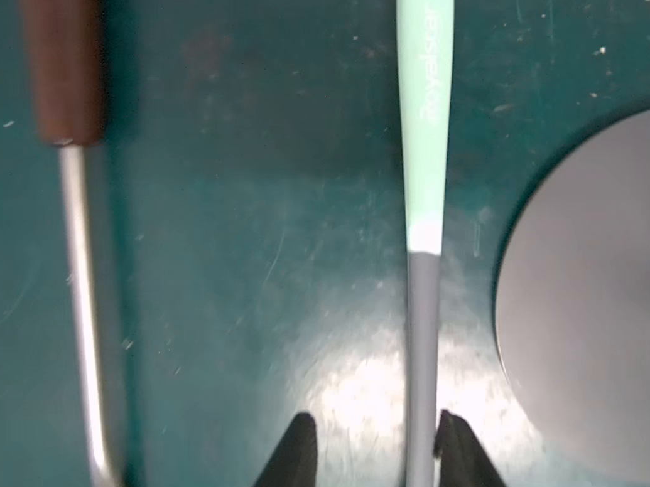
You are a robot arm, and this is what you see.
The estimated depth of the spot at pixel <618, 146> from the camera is 13 centimetres.
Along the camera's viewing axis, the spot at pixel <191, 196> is 16 centimetres out.
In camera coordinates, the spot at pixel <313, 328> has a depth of 17 centimetres.
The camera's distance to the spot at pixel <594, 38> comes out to 13 centimetres.
